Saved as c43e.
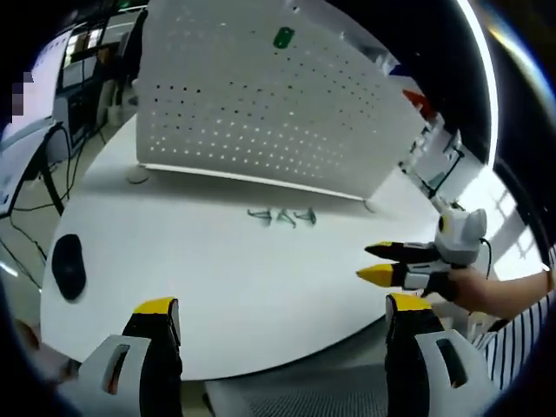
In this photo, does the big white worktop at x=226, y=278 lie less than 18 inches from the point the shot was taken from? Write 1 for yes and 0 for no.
1
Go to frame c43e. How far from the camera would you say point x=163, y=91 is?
about 8.6 inches
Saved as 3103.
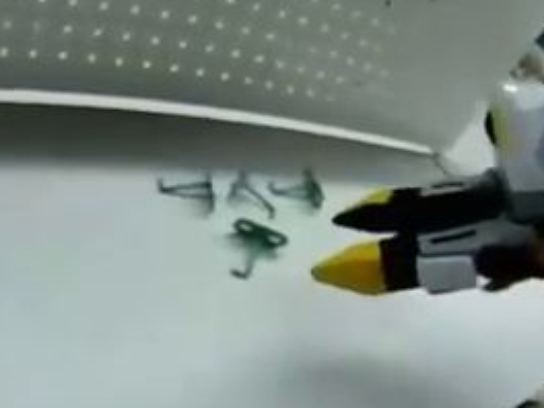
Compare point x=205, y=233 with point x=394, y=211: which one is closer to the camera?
point x=394, y=211
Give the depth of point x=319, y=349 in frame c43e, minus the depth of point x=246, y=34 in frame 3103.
-6.6 inches
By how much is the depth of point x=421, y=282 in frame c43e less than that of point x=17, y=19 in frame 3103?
4.7 inches
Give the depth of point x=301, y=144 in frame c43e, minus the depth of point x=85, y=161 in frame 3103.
2.4 inches
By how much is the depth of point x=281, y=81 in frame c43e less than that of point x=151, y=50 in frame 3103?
3.6 inches
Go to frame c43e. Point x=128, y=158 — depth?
about 12.0 inches
